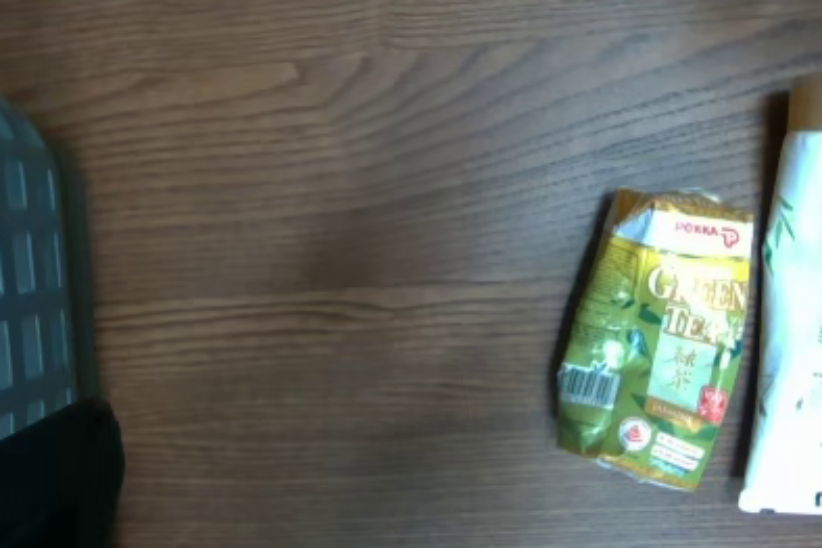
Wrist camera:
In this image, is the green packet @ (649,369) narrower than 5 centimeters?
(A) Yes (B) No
(B)
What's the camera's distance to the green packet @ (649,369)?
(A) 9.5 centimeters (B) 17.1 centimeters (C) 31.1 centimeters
(C)
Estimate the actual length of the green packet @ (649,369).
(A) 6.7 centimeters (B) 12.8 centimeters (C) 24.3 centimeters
(B)
